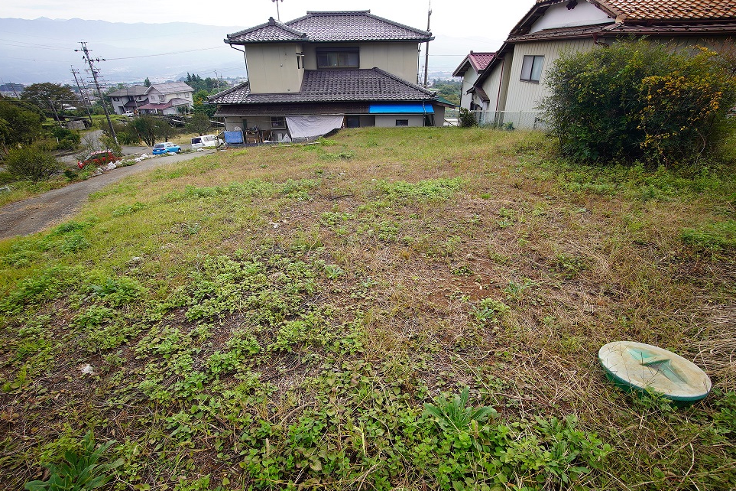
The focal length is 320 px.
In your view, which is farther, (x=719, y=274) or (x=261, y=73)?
(x=261, y=73)

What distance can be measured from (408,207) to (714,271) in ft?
12.4

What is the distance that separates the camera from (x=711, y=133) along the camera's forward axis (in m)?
5.45

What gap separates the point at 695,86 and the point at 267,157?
10.9 meters

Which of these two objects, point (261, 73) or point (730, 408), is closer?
point (730, 408)

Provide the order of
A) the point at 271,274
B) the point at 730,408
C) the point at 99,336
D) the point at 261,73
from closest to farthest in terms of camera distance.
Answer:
the point at 730,408 → the point at 99,336 → the point at 271,274 → the point at 261,73

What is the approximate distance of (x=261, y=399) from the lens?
7.54ft

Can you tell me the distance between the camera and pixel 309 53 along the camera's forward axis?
786 inches

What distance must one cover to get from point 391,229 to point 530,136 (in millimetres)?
6915

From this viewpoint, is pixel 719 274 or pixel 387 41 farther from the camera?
pixel 387 41

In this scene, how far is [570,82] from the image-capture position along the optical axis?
6.44m

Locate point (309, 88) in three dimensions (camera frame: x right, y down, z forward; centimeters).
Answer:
(-357, -950, 1948)

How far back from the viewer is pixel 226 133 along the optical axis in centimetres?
1961

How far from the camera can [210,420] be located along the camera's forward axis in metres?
2.21

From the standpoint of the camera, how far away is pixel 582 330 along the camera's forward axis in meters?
2.77

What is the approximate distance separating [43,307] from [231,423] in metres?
2.96

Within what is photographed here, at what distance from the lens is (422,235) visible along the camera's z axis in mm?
4542

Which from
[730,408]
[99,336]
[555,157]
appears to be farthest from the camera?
[555,157]

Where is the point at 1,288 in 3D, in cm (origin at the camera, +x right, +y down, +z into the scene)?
(-431, 51, 375)

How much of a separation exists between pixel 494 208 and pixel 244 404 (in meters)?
4.57

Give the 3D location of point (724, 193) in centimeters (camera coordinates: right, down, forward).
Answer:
(514, -75, 470)

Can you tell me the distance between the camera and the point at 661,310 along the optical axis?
2895mm

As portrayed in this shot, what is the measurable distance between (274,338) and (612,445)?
2.51 m
